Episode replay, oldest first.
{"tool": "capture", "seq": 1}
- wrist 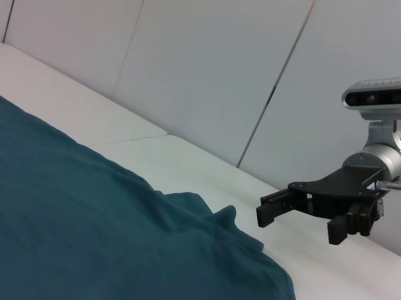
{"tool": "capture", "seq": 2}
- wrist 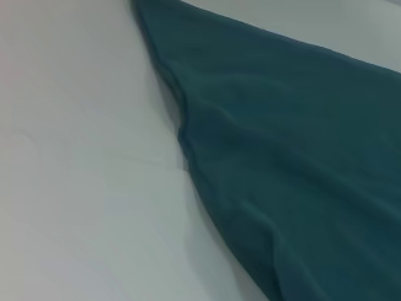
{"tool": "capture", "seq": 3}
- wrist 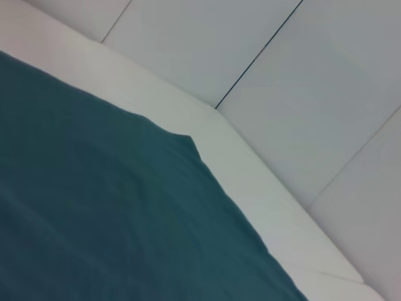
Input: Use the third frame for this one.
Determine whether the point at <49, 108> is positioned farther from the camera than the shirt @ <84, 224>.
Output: Yes.
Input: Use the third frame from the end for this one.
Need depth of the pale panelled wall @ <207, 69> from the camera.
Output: 906 mm from the camera.
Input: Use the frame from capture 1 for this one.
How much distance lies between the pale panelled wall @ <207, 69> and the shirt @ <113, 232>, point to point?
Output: Roughly 561 mm.
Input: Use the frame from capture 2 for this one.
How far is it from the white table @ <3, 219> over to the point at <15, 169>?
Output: Estimated: 38 mm.
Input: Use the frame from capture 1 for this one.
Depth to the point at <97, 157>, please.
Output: It's about 612 mm away.
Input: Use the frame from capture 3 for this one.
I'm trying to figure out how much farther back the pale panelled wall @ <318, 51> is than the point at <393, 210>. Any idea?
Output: It's 210 mm farther away.
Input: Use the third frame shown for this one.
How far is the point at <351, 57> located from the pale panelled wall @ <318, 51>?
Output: It comes to 88 mm.
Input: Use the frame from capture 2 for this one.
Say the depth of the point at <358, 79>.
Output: Roughly 644 mm.
